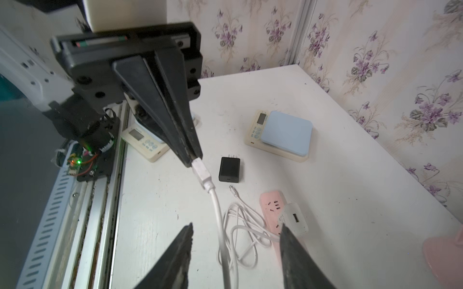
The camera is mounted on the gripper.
How far past the fingertips, in the pointing direction, is the white charger block at (295,219) (inches)? Answer in a sentence.
Ignoring sideways offset, the white charger block at (295,219) is ahead of the fingertips along the gripper's axis by 4.9 inches.
Find the left/right offset of the white charger block at (295,219) relative to the tips of the gripper. Give it in inches. Answer in a sentence.
The TCP must translate sideways to align with the white charger block at (295,219), by 3.9 inches to the right.
